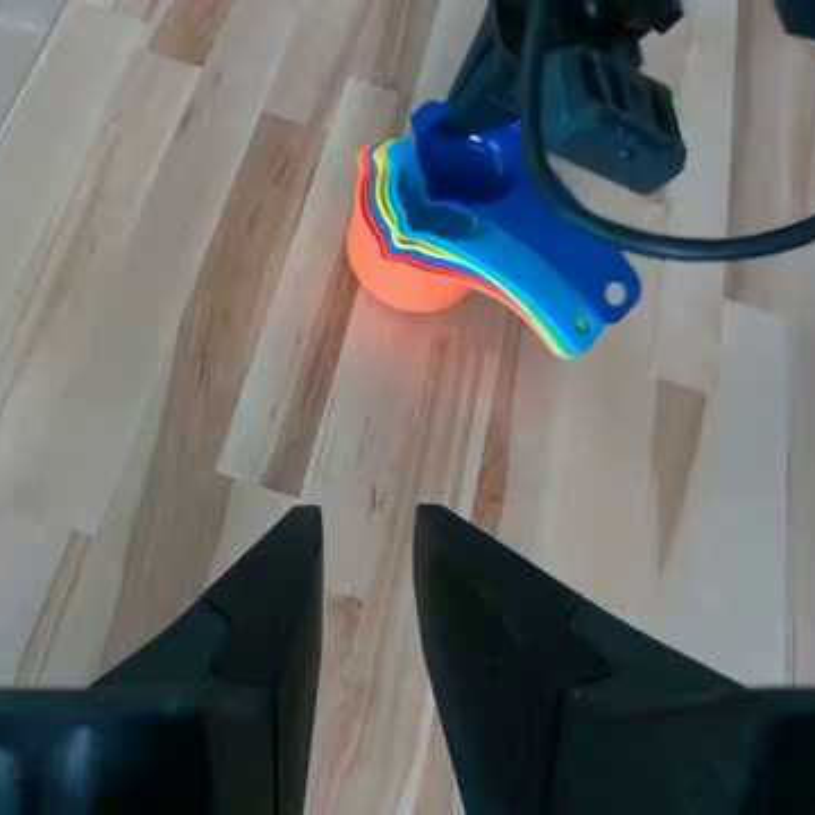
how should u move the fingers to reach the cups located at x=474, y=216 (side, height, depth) Looks like 0.069 m to the right, 0.025 m up and 0.269 m forward.
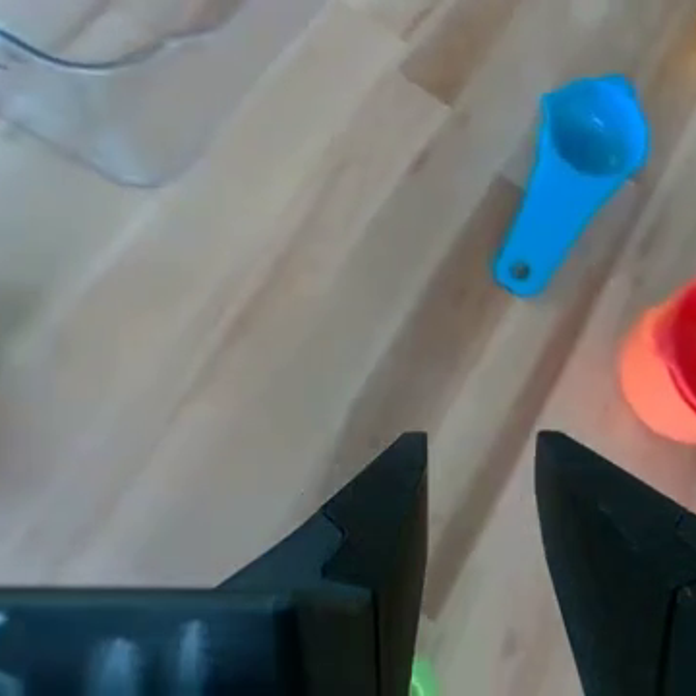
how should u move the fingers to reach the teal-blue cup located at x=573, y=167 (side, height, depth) Looks like 0.068 m to the right, 0.034 m up and 0.267 m forward.
